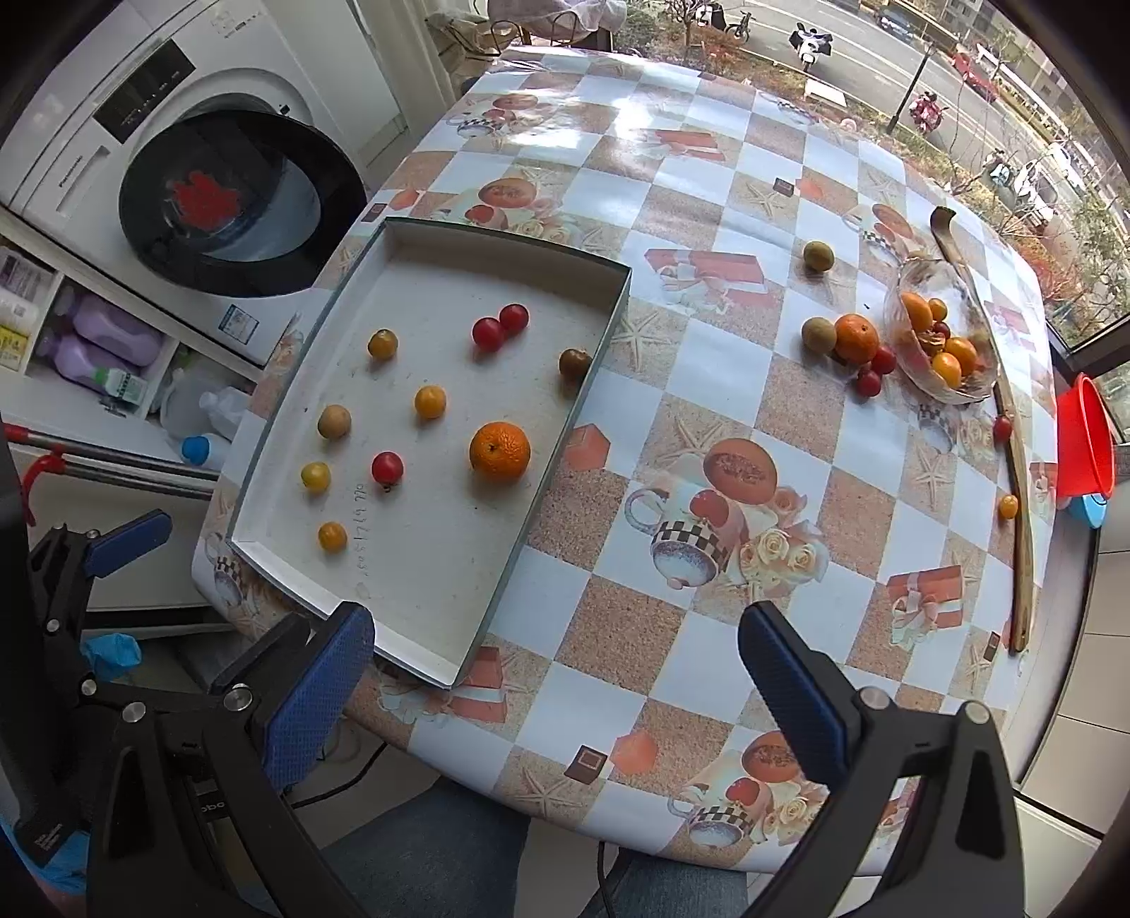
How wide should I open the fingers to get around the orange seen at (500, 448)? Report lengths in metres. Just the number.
0.036
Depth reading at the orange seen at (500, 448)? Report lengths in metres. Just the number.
0.250
